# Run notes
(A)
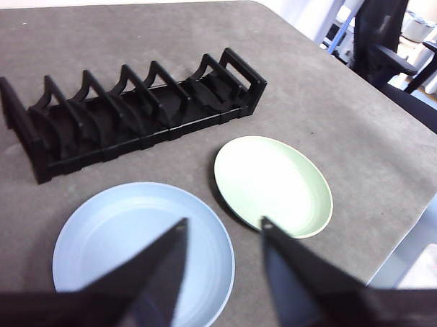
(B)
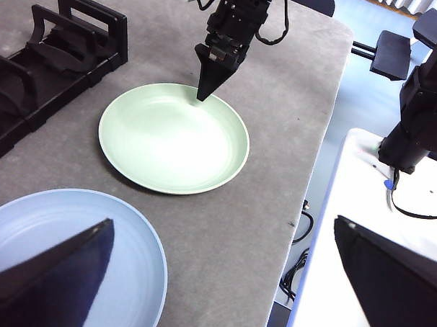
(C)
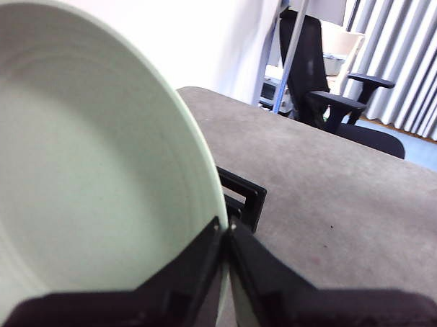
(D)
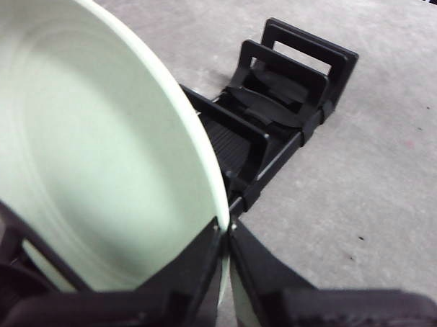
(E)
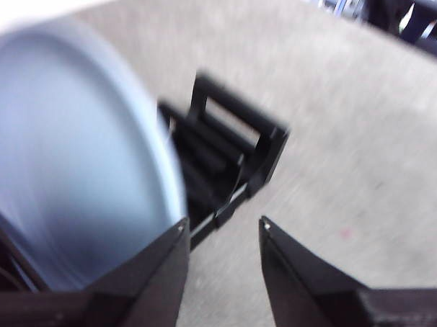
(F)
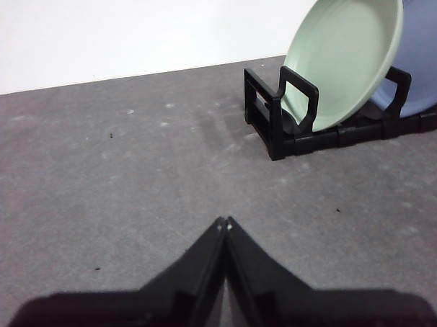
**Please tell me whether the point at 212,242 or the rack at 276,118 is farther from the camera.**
the rack at 276,118

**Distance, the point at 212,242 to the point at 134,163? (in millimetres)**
317 mm

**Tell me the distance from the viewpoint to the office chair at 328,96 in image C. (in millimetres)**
1383 mm

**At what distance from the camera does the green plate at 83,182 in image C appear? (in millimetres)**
172 mm

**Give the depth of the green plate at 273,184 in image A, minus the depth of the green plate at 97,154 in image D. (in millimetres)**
372 mm

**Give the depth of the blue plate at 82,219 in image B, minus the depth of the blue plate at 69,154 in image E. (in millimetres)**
142 mm

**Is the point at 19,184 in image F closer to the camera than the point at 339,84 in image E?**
yes

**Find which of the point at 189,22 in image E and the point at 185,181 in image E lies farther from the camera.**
the point at 189,22 in image E

